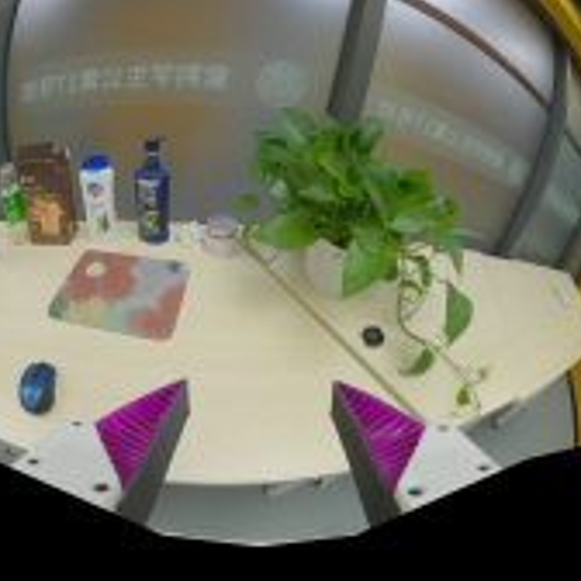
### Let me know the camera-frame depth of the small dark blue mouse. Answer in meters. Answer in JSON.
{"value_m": 0.289}

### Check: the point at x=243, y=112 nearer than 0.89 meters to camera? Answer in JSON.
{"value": true}

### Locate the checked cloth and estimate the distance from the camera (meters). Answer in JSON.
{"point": null, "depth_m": null}

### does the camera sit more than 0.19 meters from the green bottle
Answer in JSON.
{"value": true}

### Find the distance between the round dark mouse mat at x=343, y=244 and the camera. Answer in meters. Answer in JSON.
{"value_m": null}

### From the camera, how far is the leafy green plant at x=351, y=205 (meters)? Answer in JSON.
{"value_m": 0.481}

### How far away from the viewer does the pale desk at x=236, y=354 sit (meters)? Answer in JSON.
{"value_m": 0.481}

